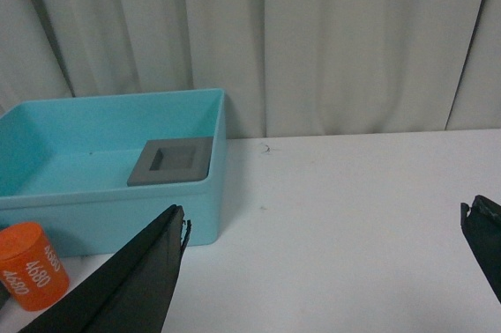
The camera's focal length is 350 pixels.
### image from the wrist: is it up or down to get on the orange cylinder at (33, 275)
Down.

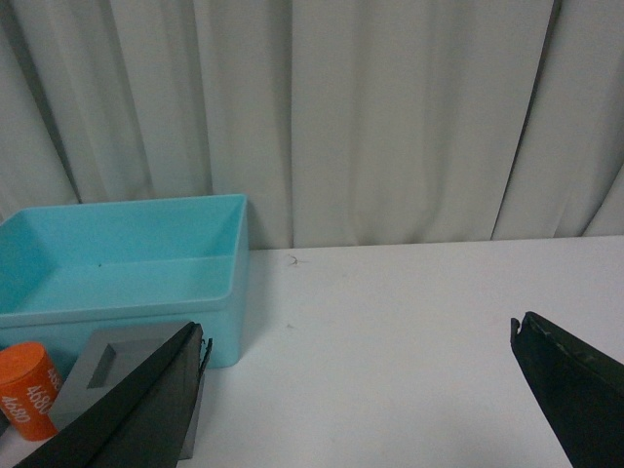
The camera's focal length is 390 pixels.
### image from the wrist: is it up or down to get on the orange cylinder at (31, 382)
Down.

